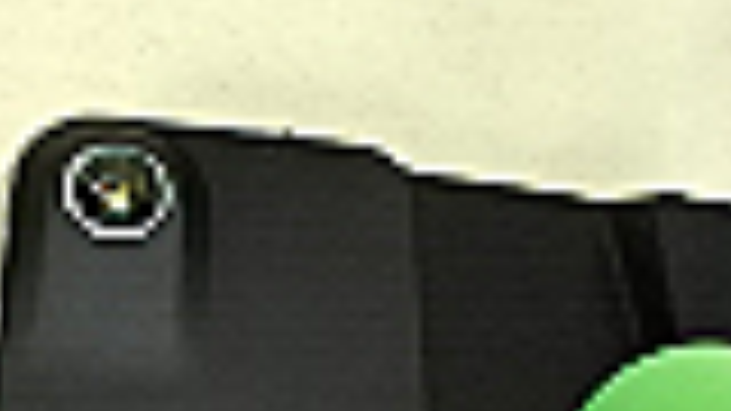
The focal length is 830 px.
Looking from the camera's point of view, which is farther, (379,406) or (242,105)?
(242,105)

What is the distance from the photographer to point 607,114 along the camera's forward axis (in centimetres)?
94.9

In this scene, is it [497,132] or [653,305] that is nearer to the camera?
[653,305]

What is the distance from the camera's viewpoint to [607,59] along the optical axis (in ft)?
3.177

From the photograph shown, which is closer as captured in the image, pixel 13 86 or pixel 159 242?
pixel 159 242

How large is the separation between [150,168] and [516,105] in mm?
536

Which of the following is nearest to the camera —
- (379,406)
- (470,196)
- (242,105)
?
(379,406)

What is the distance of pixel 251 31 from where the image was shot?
2.860 ft

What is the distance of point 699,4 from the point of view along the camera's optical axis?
1016 mm

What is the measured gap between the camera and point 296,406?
0.440 meters

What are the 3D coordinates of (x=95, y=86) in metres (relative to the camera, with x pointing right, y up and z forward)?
(-0.240, 0.105, 0.796)

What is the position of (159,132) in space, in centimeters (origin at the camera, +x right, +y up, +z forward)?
(-11.4, 4.0, 48.8)

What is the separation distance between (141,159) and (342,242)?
0.119 m

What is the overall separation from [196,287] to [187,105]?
39.4 cm

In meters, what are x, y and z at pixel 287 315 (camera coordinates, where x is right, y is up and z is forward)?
(-0.042, -0.061, 0.463)

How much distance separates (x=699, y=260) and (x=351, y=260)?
27.2 centimetres

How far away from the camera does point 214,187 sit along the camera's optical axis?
0.485 meters

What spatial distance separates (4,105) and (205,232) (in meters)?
0.382

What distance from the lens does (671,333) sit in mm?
559

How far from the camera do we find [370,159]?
0.524 metres

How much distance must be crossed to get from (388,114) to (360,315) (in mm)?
435

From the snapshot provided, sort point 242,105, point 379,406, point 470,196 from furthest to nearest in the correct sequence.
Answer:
point 242,105 > point 470,196 > point 379,406

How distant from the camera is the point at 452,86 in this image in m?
0.912
